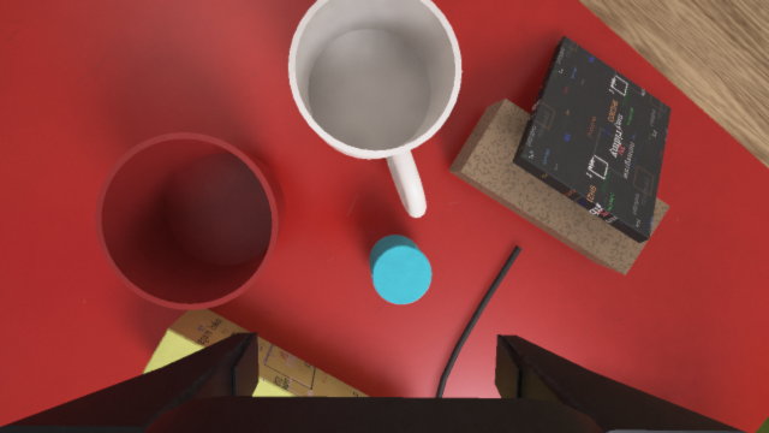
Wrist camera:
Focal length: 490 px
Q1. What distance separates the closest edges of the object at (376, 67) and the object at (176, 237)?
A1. 32mm

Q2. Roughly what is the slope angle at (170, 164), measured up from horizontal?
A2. 85 deg

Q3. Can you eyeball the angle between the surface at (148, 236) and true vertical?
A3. 5 deg

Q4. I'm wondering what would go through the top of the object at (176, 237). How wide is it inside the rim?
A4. 80mm

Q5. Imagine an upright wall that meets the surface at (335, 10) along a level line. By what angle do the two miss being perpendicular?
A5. 90 deg

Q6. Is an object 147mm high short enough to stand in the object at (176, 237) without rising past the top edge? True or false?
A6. false

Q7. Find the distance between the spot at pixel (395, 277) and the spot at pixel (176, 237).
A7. 141mm

